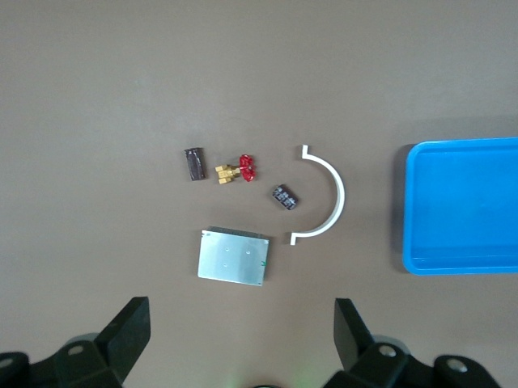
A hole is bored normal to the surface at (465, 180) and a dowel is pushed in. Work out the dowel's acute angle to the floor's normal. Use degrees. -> 0 degrees.
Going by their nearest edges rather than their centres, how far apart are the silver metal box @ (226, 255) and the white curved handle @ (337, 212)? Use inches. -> 1.7 inches.
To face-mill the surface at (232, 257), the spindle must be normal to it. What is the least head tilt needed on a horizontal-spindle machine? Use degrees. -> 90 degrees.
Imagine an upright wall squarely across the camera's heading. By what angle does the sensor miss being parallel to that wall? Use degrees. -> 81 degrees.
